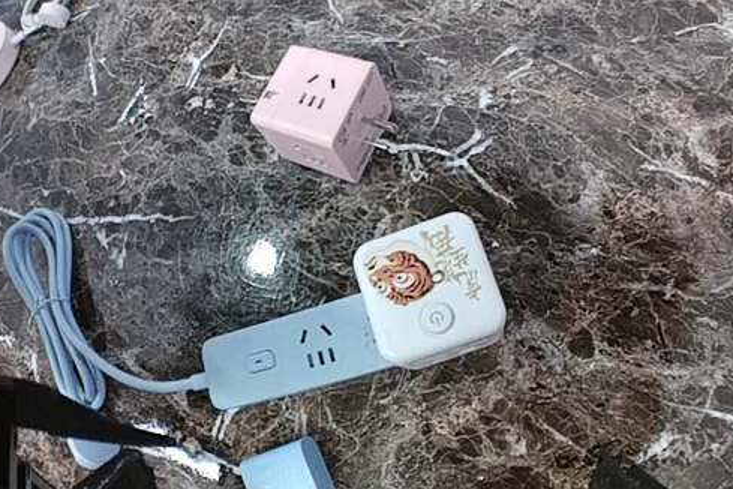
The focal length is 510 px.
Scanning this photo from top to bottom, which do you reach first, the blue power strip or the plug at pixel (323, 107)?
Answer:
the plug
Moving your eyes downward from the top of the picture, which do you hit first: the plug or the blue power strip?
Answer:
the plug
